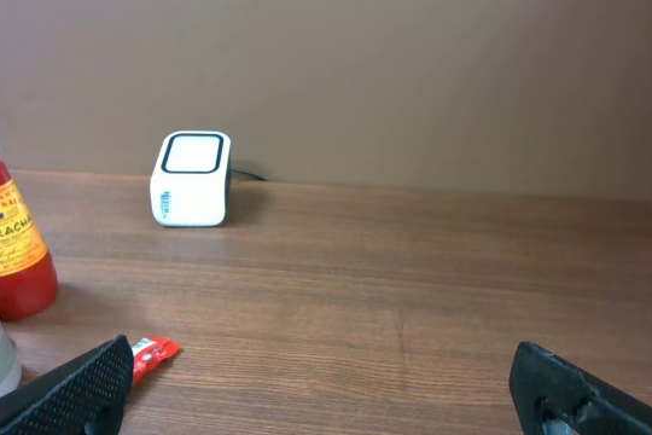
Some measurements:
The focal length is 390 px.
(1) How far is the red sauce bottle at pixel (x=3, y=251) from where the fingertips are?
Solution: about 33.3 cm
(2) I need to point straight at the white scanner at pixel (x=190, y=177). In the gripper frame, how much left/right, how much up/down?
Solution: left 16.3 cm, down 8.3 cm
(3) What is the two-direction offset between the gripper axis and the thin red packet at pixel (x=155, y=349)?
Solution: left 13.2 cm, down 15.0 cm
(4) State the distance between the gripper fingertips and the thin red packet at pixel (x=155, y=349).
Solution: about 25.7 cm
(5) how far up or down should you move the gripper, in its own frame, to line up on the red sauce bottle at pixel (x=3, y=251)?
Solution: down 8.3 cm
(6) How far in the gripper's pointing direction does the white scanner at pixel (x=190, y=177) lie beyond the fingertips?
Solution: about 38.0 cm
